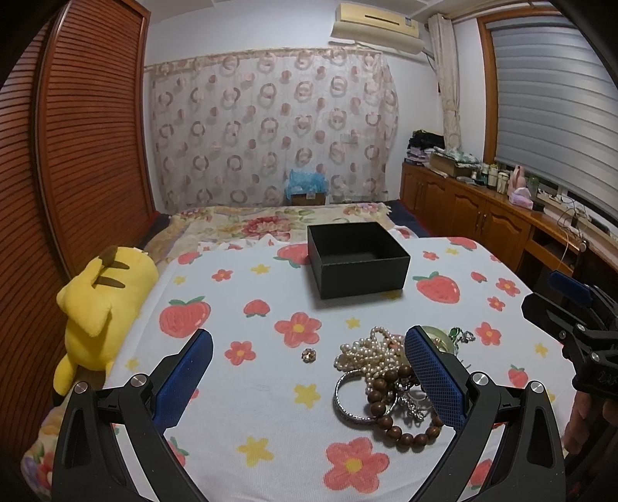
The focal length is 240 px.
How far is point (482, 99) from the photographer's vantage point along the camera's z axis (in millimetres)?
1243

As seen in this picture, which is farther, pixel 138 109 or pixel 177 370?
pixel 138 109

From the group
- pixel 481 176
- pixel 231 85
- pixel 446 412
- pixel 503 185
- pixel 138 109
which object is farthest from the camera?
pixel 231 85

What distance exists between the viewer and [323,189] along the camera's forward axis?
2.051 m

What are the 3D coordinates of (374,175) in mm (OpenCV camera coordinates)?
(629, -843, 2136)

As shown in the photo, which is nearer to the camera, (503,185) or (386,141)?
(503,185)

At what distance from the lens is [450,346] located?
234mm

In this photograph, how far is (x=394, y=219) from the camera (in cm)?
135.2

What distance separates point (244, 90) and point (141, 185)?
1.281 metres

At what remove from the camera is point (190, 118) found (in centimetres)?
162.9

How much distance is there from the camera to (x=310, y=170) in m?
2.093

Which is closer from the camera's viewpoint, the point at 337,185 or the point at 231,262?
the point at 231,262

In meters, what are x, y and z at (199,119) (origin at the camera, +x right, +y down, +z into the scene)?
(-0.964, -1.264, 1.655)

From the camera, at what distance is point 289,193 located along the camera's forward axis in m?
2.031

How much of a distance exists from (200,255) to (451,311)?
45.0 centimetres

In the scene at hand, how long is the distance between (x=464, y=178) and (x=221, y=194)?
6.836 feet

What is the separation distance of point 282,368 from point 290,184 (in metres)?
2.049

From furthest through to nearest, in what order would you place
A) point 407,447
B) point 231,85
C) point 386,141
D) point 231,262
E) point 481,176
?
point 386,141, point 231,85, point 481,176, point 231,262, point 407,447

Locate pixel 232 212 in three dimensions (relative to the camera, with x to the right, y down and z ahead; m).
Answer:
(-0.472, -0.315, 1.400)

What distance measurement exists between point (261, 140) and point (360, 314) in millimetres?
2009

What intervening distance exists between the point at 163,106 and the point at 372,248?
7.419ft

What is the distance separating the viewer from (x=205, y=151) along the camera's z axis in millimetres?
1819

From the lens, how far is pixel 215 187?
201.0 cm

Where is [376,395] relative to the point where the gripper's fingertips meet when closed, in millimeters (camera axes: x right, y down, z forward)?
(60, 84, 53)

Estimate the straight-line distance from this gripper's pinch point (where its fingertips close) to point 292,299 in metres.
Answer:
0.198

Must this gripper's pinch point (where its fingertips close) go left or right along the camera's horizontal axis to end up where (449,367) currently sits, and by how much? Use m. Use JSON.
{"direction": "right", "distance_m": 0.053}

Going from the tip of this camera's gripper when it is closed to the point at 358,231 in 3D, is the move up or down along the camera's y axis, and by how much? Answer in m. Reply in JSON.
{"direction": "up", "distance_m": 0.090}
